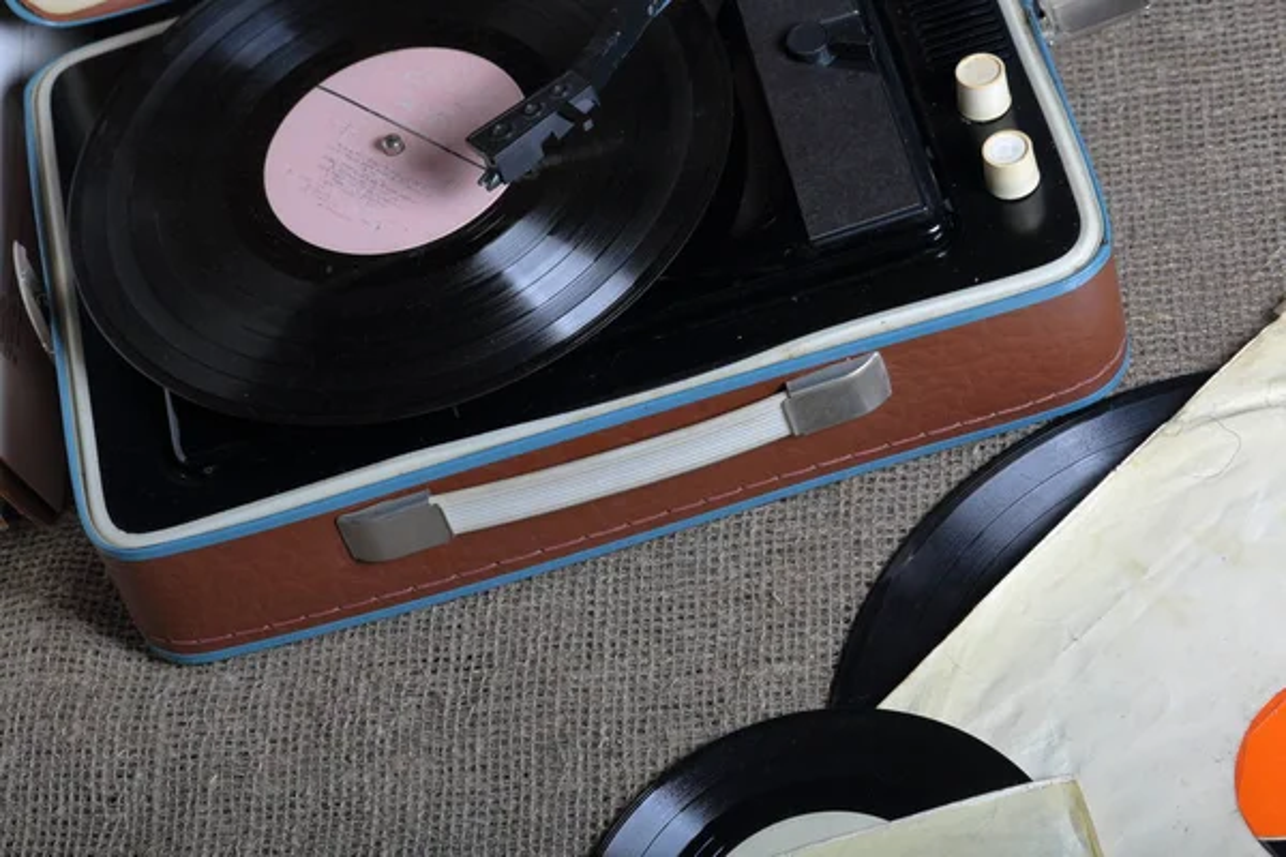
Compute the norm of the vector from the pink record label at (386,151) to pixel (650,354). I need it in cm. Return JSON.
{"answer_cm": 14.2}
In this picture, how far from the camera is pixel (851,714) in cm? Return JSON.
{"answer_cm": 100.8}
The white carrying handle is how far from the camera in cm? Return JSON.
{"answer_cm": 102.5}
